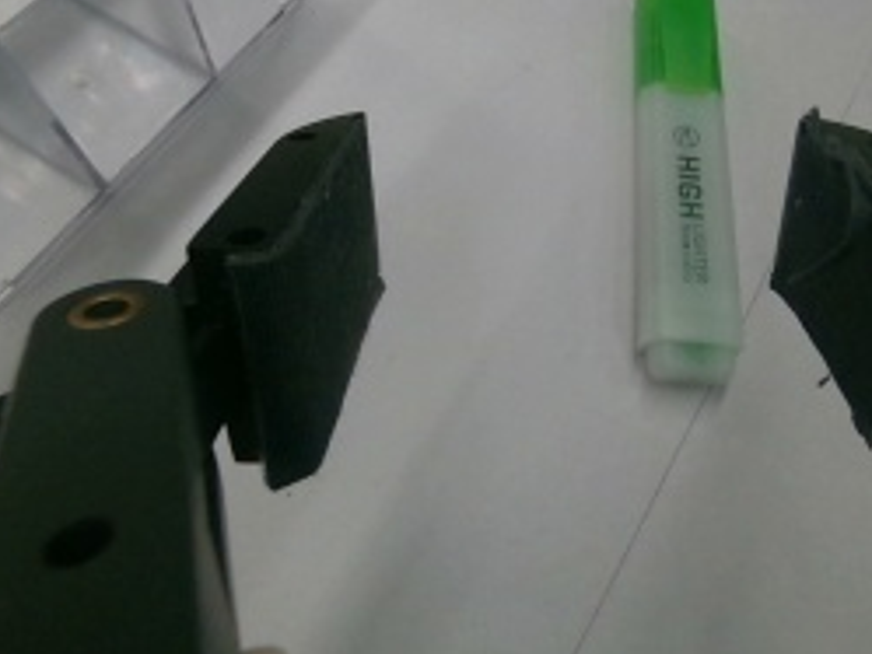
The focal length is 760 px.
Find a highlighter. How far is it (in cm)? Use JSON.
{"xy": [684, 183], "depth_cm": 19.6}
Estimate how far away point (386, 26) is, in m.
0.22
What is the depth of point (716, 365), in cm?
17.9
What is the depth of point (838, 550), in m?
0.17
